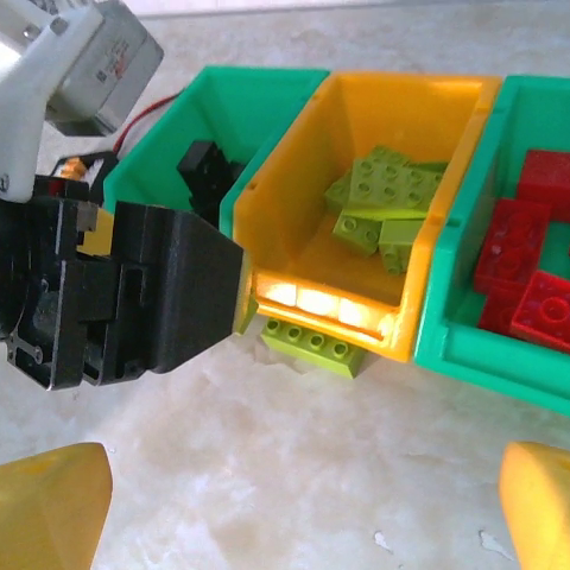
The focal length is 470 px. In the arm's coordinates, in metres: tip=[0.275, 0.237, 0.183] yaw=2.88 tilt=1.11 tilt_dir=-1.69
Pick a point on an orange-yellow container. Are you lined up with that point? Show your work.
Orange-yellow container: at (311, 284)
Going straight down, the gripper lands at: (402, 563)
Error right in the image ≈ -0.029 m
Error up in the image ≈ 0.140 m
Image right, in the arm's axes = (cos(yaw), sin(yaw)) = (cos(2.88), sin(2.88)) = (-0.966, 0.259)
Image up, in the arm's axes = (-sin(yaw), cos(yaw)) = (-0.259, -0.966)
Move = error right × image right + error up × image up = -0.029 × (-0.966, 0.259) + 0.140 × (-0.259, -0.966) = (-0.008, -0.143) m
Target = tip + move = (0.275, 0.237) + (-0.008, -0.143) = (0.267, 0.094) m
Distance to move = √((-0.008)² + (-0.143)²) = 0.143 m
Lined up (within 0.02 m)? 0.143 ≥ 0.02, so no
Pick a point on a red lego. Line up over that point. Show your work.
Red lego: at (562, 315)
Going straight down, the gripper lands at: (402, 563)
Error right in the image ≈ 0.095 m
Error up in the image ≈ 0.097 m
Image right, in the arm's axes = (cos(yaw), sin(yaw)) = (cos(2.88), sin(2.88)) = (-0.966, 0.259)
Image up, in the arm's axes = (-sin(yaw), cos(yaw)) = (-0.259, -0.966)
Move = error right × image right + error up × image up = 0.095 × (-0.966, 0.259) + 0.097 × (-0.259, -0.966) = (-0.117, -0.069) m
Target = tip + move = (0.275, 0.237) + (-0.117, -0.069) = (0.158, 0.168) m
Distance to move = √((-0.117)² + (-0.069)²) = 0.136 m
Lined up before the move (within 0.02 m)? 0.136 ≥ 0.02, so no
